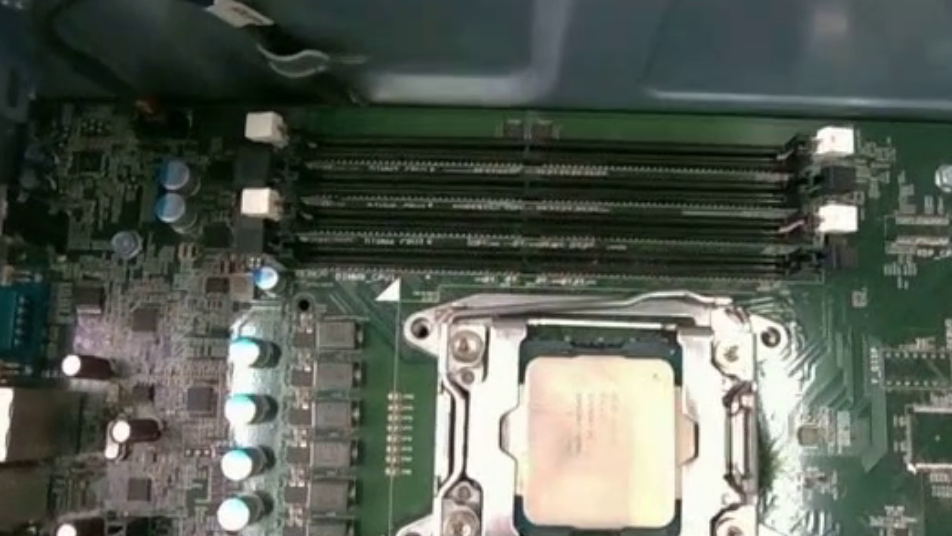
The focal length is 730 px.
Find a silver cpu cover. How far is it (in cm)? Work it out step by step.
Pixel: (597, 420)
Opposite edges: (436, 438), (755, 438)
Span in pixels = 755 - 436 = 319 px
Actual span ≈ 8.2 cm
Depth = focal length * actual span / span in pixels = 730 * 8.2 / 319 = 18.8 cm
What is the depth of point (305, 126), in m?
0.199
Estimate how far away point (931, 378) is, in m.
0.195
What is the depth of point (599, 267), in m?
0.195
